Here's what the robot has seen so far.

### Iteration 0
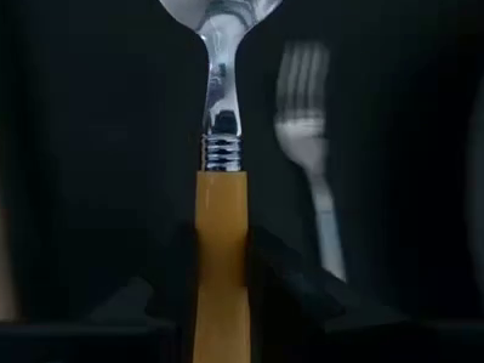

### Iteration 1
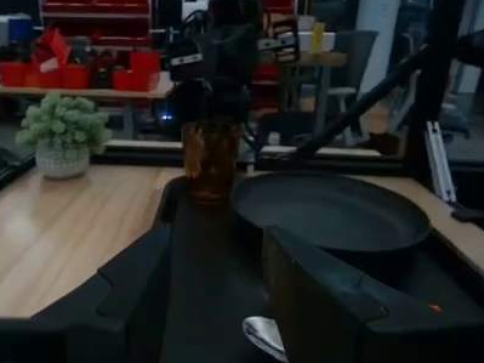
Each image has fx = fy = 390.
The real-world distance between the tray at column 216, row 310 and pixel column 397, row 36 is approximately 5263 mm.
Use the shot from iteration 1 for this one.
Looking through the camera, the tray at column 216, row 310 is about 378 mm away.
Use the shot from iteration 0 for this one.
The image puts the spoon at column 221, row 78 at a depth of 108 mm.
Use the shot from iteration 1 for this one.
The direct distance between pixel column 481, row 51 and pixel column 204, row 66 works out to 599 mm.
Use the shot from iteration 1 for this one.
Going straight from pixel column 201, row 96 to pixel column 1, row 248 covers 348 mm.
